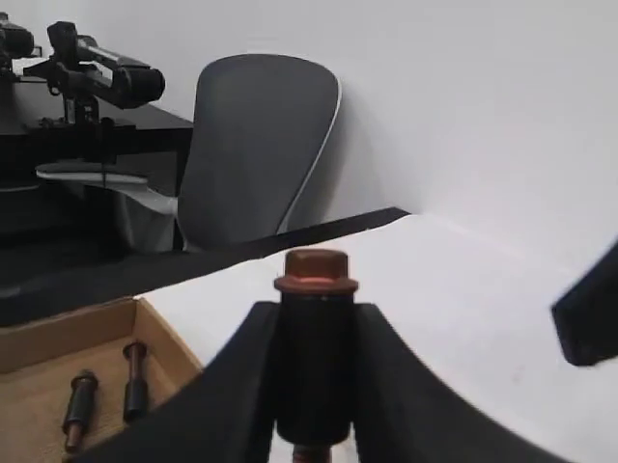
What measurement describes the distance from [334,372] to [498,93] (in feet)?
2.495

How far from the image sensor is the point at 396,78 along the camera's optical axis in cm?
89.3

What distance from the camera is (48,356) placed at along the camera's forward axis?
424 millimetres

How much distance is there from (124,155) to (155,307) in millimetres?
883

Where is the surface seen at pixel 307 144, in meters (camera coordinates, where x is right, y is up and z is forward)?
(-0.005, 0.134, 0.956)

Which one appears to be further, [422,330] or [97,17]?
[97,17]

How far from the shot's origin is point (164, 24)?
144.4cm

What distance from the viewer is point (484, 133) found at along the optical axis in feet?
2.617

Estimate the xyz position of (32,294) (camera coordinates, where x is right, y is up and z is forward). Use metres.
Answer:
(-0.299, -0.090, 0.519)

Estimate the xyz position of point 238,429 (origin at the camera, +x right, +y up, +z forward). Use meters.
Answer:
(-0.010, -0.030, 0.066)

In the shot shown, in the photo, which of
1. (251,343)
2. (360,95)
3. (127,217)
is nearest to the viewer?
(251,343)

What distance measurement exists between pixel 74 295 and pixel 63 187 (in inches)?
86.03

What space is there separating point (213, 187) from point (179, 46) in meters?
0.519

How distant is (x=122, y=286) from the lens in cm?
55.4

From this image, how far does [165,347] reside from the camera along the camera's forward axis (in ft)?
1.396

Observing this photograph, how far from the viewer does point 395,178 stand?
0.942 meters

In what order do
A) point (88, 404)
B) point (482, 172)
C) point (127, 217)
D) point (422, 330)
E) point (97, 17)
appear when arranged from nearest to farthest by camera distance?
point (88, 404), point (422, 330), point (482, 172), point (97, 17), point (127, 217)

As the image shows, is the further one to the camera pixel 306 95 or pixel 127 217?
pixel 127 217

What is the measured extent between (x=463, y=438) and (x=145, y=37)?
66.27 inches

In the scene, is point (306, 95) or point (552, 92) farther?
point (306, 95)

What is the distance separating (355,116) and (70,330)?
697 mm

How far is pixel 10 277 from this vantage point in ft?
5.800

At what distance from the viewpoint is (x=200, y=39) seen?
4.368ft
